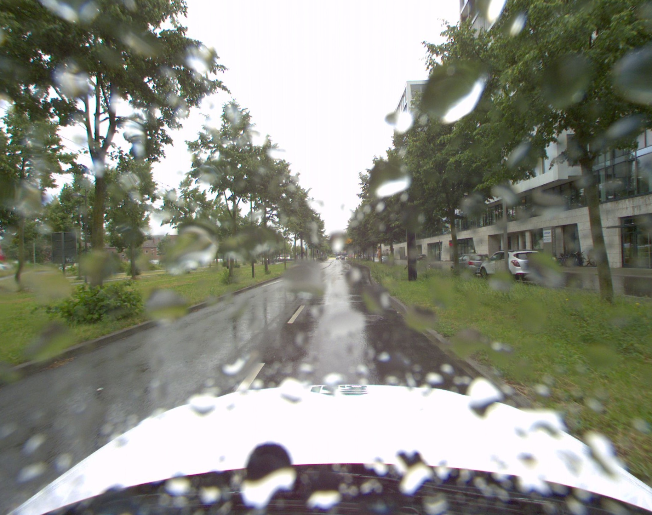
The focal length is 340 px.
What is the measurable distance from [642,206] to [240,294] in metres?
24.8

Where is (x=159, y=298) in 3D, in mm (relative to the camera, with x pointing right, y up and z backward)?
(-5488, -1350, -11529)

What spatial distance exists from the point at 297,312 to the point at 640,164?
25.2 m

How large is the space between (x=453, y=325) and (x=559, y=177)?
25.1 m

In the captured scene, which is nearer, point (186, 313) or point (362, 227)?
point (186, 313)

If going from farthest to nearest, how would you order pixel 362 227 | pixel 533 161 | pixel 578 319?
pixel 362 227
pixel 533 161
pixel 578 319

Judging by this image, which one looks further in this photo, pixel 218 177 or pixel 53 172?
pixel 53 172

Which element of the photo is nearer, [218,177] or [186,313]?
[186,313]

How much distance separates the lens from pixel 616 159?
2311 cm

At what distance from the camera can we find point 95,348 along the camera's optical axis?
6082 mm

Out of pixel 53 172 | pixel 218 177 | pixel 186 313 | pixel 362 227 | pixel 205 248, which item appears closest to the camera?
pixel 186 313

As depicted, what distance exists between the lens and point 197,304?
1047 cm

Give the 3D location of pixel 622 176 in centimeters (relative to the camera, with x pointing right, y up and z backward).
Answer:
(2231, 604, -2522)

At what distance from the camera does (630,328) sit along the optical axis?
4.77 m

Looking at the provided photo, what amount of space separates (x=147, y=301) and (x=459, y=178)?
14784 mm

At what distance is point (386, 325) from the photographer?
727cm

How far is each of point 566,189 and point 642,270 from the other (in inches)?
566

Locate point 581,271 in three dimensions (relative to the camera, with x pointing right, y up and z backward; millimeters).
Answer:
(15992, -872, -21101)

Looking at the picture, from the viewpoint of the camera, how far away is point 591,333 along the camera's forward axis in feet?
16.6

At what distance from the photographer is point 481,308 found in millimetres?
8133

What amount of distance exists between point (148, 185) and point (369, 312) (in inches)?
970

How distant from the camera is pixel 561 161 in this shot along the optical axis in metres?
7.67

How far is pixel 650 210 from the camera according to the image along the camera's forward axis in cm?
2049
